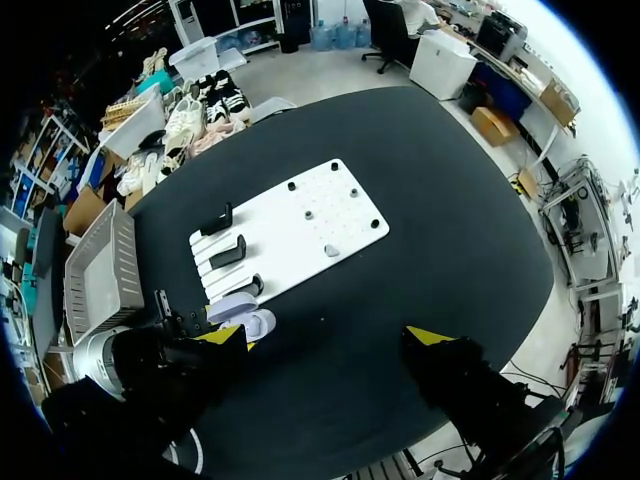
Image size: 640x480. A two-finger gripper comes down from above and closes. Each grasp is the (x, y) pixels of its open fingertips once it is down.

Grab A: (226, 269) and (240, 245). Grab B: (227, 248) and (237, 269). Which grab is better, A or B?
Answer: B

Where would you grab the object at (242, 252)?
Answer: [[228, 246], [239, 269]]

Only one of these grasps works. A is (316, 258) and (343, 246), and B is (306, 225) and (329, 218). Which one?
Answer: A

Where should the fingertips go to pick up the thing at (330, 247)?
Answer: [[316, 252], [346, 255]]

